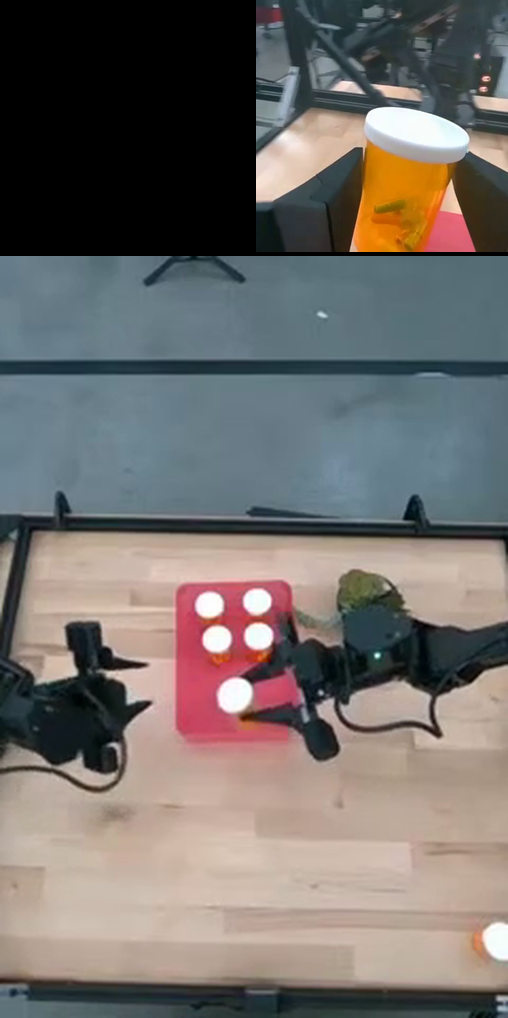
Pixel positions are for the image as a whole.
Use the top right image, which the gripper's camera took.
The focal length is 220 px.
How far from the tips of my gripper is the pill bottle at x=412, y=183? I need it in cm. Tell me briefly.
The distance separating the pill bottle at x=412, y=183 from the fingertips is 2.2 cm.
